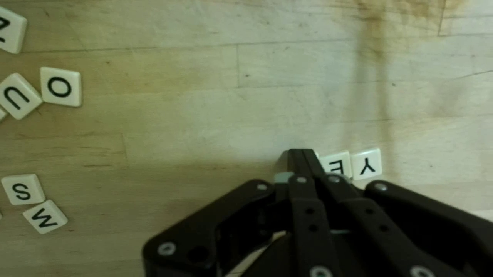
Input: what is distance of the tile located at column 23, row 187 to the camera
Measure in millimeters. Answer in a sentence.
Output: In this image, the depth of the tile located at column 23, row 187 is roughly 169 millimeters.
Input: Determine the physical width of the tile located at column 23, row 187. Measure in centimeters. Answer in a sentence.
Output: The width of the tile located at column 23, row 187 is 2.1 centimeters.
